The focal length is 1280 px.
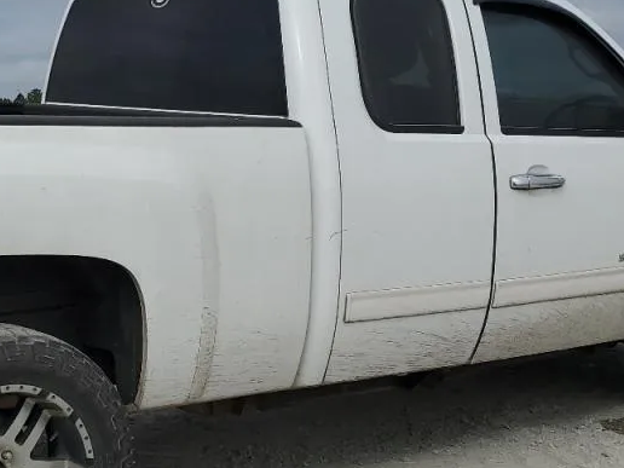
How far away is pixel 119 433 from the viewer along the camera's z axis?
375 cm

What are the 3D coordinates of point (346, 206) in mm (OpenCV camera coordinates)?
(112, -92, 4353)

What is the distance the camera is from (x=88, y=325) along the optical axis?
13.8 feet

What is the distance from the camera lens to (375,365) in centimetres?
459

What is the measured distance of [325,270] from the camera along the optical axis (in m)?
4.31

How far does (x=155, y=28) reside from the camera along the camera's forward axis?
506 cm

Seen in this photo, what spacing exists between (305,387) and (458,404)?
6.49ft

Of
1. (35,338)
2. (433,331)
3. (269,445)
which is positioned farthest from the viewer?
(269,445)

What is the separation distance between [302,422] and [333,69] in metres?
2.04

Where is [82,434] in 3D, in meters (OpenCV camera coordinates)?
(-0.67, 0.59, 3.68)

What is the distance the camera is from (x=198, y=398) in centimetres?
416

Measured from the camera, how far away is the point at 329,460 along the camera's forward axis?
5388 millimetres

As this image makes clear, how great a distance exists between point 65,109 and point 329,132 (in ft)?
4.33

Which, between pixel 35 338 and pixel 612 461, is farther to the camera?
pixel 612 461

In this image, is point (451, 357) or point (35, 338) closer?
point (35, 338)

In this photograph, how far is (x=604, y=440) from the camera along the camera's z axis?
5.73 m

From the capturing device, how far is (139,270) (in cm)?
386

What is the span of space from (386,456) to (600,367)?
2.09 m

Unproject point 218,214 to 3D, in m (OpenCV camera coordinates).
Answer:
(-0.30, -0.06, 4.03)

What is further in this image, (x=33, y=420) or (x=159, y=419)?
(x=159, y=419)

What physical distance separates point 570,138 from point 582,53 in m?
0.46

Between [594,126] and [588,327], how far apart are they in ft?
2.68

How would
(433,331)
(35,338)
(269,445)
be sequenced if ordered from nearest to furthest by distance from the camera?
(35,338) → (433,331) → (269,445)
